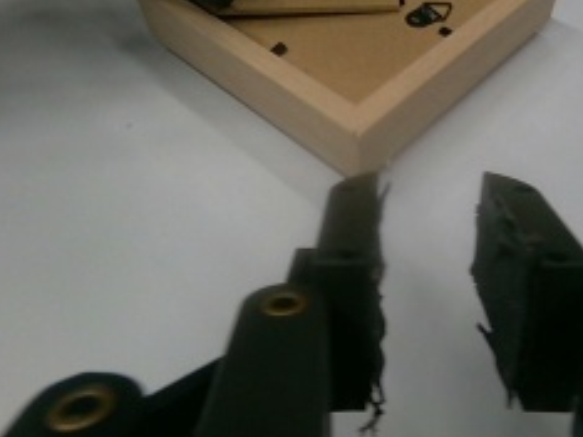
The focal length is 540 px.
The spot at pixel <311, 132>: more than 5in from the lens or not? yes
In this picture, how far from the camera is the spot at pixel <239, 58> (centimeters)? 18.6
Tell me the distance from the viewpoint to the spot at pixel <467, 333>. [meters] 0.150
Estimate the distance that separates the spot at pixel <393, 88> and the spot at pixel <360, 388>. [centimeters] 11.1
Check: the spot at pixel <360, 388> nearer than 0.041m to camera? no
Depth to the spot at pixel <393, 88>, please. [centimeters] 16.7
